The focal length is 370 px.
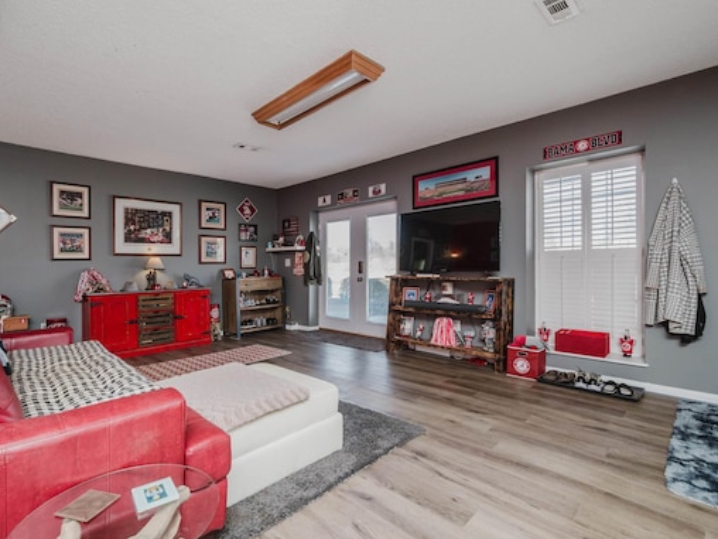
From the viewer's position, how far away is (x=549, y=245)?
4.16m

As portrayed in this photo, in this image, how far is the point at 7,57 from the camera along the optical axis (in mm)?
2480

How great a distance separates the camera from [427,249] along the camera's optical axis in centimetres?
480

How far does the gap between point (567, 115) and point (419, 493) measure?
382 cm

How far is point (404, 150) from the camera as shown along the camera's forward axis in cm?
511

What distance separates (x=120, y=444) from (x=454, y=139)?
4.62 metres

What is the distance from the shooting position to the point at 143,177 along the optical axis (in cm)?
530

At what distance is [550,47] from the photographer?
2.81 meters

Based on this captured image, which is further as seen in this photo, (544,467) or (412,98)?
(412,98)

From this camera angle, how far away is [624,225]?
374 cm

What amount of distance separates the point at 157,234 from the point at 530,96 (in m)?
5.15

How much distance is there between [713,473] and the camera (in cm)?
216

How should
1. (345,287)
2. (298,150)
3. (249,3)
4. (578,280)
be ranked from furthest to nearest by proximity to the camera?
1. (345,287)
2. (298,150)
3. (578,280)
4. (249,3)

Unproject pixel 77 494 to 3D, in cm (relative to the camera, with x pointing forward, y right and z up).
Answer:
(96, -80, -64)

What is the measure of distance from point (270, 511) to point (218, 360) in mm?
2965

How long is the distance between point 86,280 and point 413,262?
434 centimetres

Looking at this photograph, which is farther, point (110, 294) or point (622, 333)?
point (110, 294)

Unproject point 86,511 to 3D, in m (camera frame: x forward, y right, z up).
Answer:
(0.90, -0.72, -0.64)

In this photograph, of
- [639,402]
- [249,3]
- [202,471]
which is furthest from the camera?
[639,402]

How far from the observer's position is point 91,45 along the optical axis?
95.6 inches

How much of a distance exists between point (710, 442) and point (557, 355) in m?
1.48

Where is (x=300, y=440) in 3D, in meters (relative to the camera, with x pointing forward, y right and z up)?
(1.98, -0.33, -0.94)

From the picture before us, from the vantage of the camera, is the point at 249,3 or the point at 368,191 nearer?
the point at 249,3
